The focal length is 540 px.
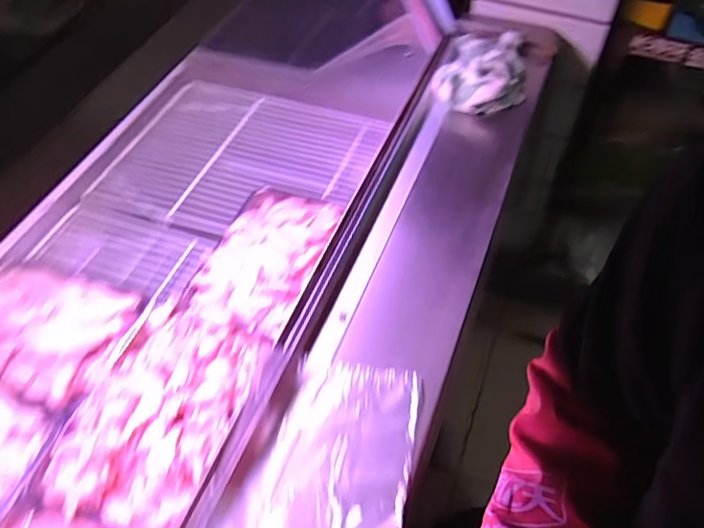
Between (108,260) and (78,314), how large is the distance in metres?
0.218

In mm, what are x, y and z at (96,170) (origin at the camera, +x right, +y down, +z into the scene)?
(-560, -202, 1315)

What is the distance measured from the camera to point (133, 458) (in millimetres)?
845

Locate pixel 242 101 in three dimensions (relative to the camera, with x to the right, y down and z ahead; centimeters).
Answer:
(-26.8, -41.0, 146.8)

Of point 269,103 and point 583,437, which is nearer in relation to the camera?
point 583,437

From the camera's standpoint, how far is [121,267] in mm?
1182

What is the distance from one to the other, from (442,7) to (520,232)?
0.787 meters

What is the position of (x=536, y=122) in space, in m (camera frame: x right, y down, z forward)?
(0.466, -0.348, 1.317)

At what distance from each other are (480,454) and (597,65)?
998mm

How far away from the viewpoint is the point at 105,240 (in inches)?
48.34

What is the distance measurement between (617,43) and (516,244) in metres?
0.707

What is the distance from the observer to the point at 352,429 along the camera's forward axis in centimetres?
64.1

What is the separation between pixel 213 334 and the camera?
0.963 m

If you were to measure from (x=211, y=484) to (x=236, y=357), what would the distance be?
36.1 cm

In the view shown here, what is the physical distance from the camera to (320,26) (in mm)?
1771

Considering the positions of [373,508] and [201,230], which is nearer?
[373,508]

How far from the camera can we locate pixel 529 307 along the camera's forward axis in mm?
1448

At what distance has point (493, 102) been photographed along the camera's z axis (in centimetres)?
97.7

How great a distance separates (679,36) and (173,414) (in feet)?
3.920

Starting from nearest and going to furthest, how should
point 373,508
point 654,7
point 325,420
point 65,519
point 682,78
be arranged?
point 373,508 < point 325,420 < point 65,519 < point 654,7 < point 682,78

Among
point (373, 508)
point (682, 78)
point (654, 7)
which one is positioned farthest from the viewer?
point (682, 78)

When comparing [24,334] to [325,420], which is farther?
[24,334]

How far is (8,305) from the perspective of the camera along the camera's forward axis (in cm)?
103.8
